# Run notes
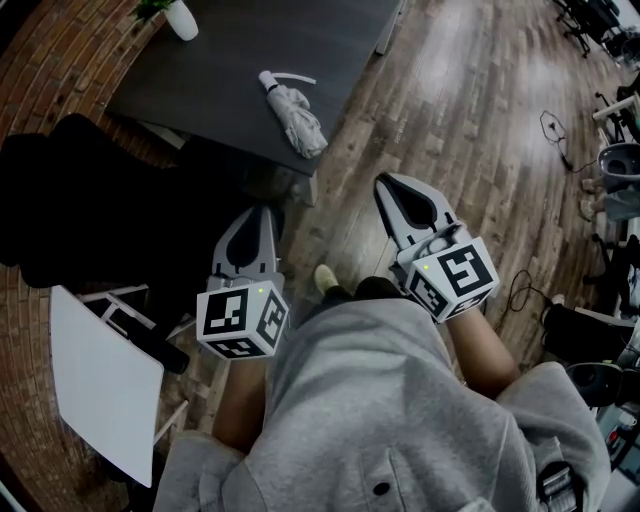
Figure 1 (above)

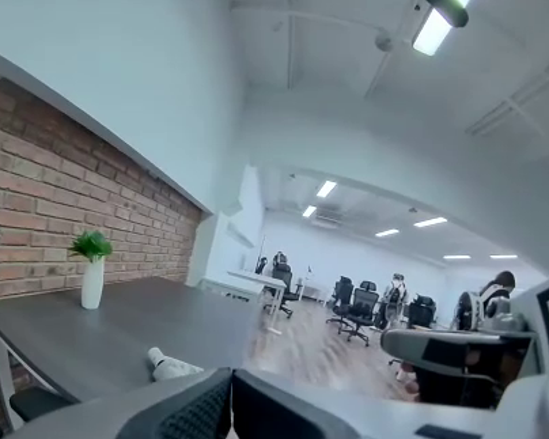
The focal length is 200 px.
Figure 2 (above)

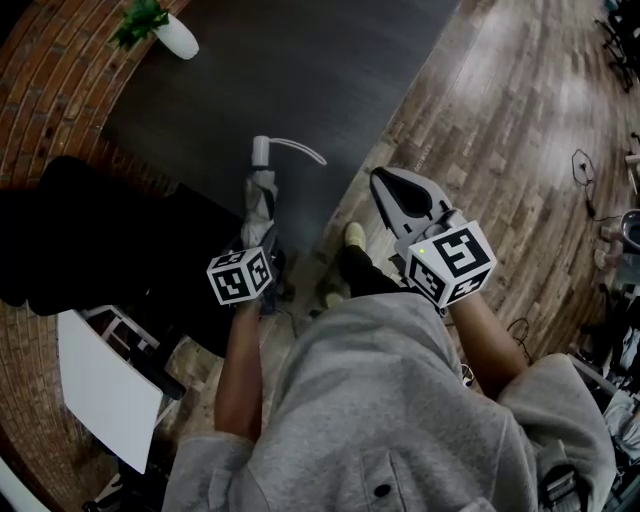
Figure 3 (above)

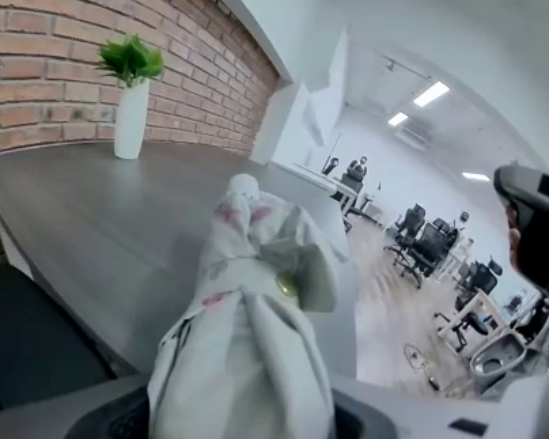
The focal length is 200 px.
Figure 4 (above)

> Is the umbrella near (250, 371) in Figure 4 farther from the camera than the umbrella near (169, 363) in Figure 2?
nope
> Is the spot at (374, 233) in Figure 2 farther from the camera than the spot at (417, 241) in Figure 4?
yep
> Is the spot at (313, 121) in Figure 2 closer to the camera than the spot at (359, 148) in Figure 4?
yep
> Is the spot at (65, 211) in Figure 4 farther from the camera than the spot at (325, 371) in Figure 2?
nope
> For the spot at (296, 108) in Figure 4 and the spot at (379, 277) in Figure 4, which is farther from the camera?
the spot at (379, 277) in Figure 4
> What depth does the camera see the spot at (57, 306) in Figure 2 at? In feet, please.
around 1.4 ft
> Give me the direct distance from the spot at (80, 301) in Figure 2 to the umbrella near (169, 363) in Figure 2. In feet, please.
around 1.8 ft
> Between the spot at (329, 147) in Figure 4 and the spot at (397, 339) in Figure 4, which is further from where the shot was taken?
the spot at (329, 147) in Figure 4
